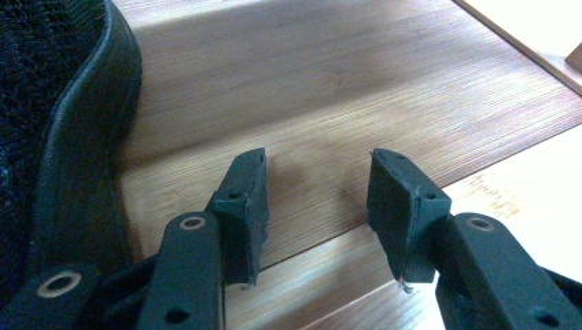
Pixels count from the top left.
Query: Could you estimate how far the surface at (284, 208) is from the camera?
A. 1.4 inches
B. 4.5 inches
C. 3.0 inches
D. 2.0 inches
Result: B
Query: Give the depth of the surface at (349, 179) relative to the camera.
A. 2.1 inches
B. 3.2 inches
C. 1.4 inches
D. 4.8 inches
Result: D
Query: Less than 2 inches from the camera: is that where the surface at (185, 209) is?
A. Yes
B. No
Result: B
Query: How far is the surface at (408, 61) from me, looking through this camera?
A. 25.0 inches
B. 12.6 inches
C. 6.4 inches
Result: C
